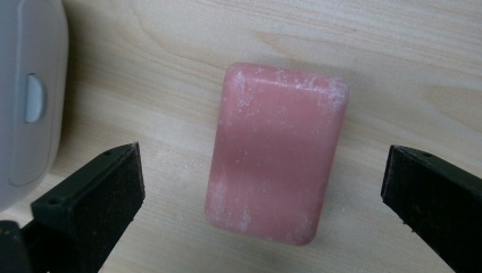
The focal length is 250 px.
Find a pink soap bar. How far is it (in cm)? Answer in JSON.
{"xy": [283, 105], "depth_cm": 10.2}
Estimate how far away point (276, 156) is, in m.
0.10
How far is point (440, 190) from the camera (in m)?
0.07
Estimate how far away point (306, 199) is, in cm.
10.6
